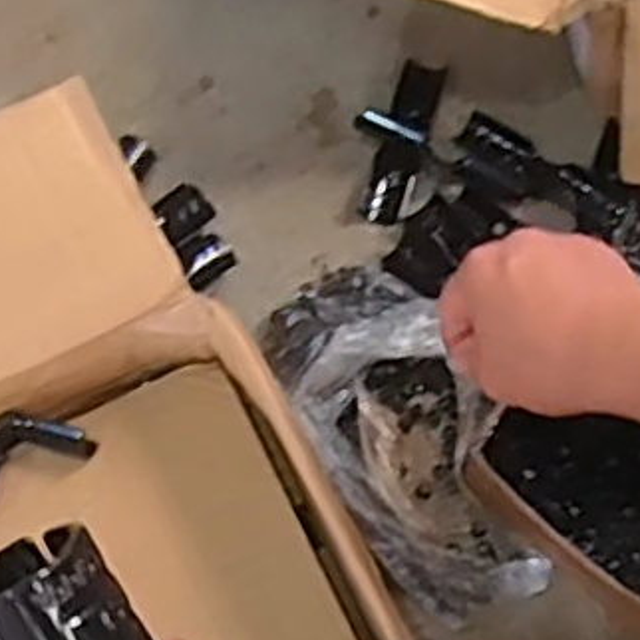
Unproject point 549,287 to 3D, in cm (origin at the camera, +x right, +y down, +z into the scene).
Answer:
(10.5, -1.5, 51.7)

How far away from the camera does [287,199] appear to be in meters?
0.835

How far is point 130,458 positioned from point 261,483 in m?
0.083

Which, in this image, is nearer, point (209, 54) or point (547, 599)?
point (547, 599)

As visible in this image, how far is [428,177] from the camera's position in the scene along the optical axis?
0.816 m

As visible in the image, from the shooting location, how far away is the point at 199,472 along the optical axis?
72.5 centimetres

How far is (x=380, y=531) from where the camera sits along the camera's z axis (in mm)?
716

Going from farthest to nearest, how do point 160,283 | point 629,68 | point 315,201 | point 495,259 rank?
point 315,201, point 629,68, point 160,283, point 495,259

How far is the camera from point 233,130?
33.92 inches

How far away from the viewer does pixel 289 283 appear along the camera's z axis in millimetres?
801

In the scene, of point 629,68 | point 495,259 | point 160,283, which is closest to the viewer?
point 495,259

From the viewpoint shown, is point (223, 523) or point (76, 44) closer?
point (223, 523)

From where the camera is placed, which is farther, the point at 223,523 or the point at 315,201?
the point at 315,201

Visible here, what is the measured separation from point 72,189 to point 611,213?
1.215 ft

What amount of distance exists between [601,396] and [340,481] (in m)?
0.261

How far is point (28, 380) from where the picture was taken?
0.709 m

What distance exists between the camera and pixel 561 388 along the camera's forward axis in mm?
512

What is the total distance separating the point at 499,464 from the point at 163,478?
20.9cm

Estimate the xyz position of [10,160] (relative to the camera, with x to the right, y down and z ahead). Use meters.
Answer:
(-0.170, -0.088, 0.655)

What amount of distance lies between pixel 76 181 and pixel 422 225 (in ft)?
0.838

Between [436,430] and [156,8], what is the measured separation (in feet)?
1.318

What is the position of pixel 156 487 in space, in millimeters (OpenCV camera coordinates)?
(-100, 103, 712)

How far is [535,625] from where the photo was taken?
2.332ft
